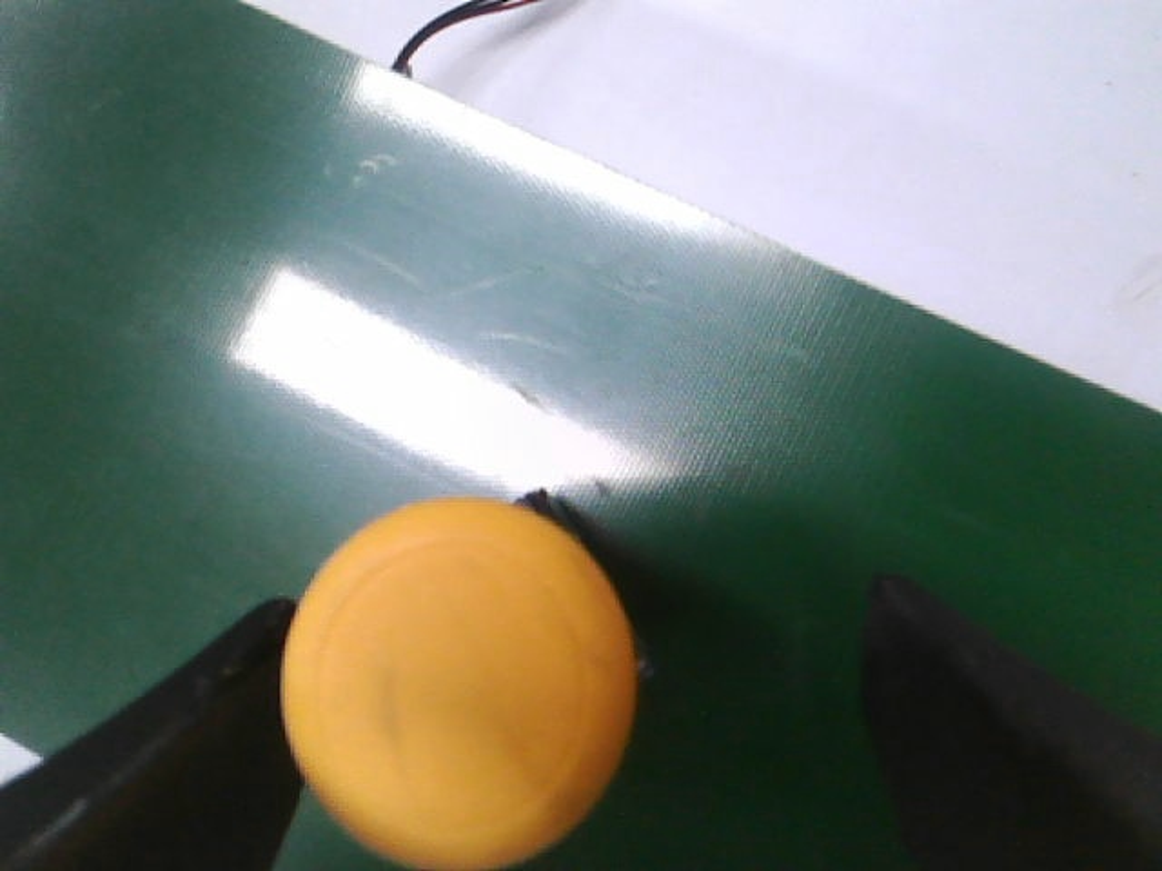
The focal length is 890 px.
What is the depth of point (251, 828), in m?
0.097
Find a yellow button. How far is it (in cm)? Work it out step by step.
Location: (462, 675)
Edge pixels: (282, 685), (636, 685)
Apparent size = 636 - 282 = 354 px
Actual size: about 3.6 cm
Distance = focal length * actual size / apparent size = 890 * 3.6 / 354 = 9.1 cm
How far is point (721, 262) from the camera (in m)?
0.169
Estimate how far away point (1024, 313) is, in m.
0.232
